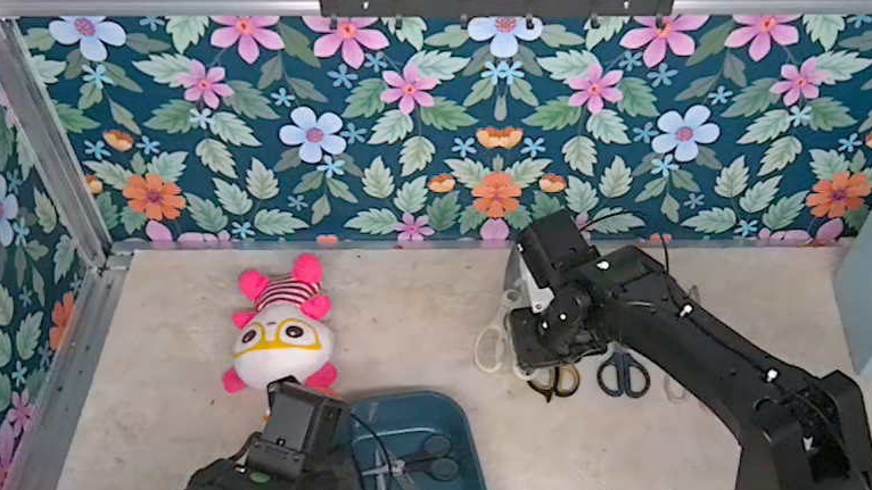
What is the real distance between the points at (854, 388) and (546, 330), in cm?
33.4
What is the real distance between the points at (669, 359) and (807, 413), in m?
0.113
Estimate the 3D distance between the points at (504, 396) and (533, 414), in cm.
4.9
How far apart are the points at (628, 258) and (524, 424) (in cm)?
33.4
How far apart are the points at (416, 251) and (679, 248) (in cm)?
39.3
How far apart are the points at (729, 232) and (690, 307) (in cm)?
62.2
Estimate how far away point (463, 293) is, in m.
1.185
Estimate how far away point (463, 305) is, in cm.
115.0
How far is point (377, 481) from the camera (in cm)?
96.7
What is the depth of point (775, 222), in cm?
124.2
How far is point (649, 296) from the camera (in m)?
0.722
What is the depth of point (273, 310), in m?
1.074
